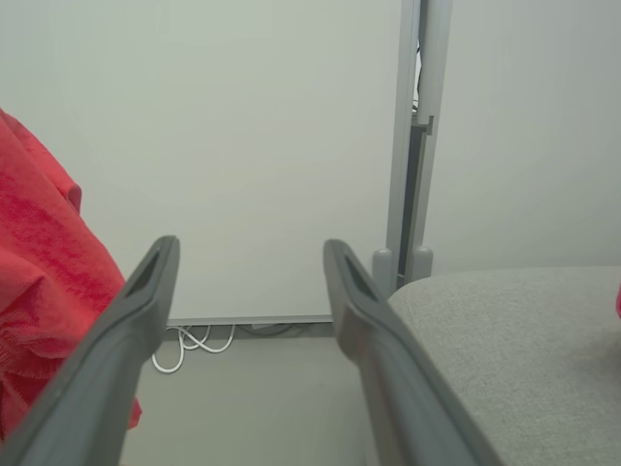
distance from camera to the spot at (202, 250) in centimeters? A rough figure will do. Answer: The spot at (202, 250) sits about 76 cm away.
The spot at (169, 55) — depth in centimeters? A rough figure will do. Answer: About 61 cm from the camera.
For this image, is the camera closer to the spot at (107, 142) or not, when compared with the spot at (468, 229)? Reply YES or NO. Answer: YES.
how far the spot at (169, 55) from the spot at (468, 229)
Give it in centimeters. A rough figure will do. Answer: About 66 cm apart.
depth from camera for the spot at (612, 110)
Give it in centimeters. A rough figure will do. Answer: Looks like 71 cm.
